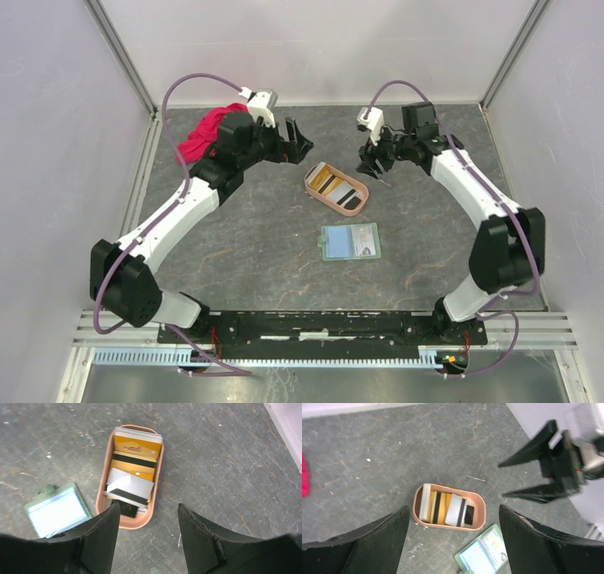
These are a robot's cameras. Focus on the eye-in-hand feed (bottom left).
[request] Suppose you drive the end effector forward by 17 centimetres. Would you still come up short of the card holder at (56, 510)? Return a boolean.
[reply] false
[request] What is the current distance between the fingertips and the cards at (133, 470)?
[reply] 16.5 centimetres
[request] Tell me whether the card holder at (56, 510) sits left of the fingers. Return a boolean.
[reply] true
